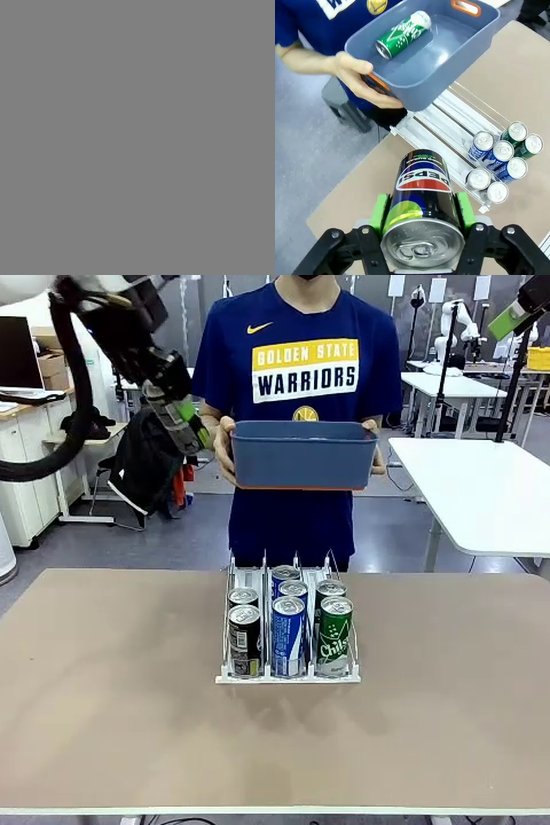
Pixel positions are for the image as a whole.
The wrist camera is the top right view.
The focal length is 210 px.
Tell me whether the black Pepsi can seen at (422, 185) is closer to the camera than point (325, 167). yes
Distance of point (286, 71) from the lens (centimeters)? approximately 206.4 cm
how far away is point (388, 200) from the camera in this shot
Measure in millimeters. approximately 139 mm
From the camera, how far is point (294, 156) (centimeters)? approximately 166.4 cm
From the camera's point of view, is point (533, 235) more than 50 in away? no
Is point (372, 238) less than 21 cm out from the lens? yes
